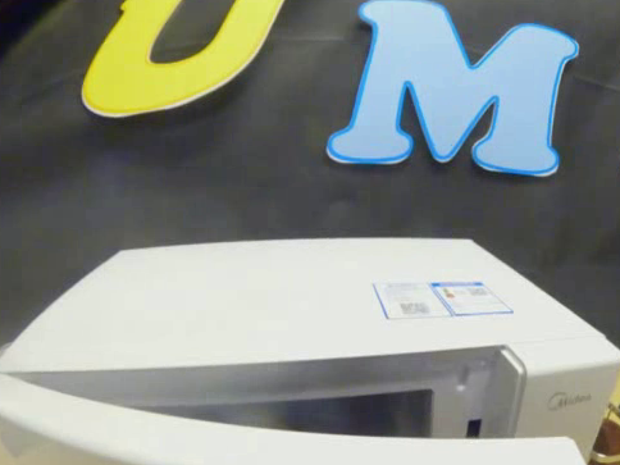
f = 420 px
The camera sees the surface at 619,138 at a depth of 548mm.
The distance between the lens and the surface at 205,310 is 269mm.
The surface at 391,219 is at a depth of 590mm.
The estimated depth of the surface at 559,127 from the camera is 559mm.
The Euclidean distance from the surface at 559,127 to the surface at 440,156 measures 208mm.
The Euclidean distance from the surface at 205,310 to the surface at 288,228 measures 323mm.
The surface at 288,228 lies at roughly 584mm from the camera.
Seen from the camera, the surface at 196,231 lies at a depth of 568mm.
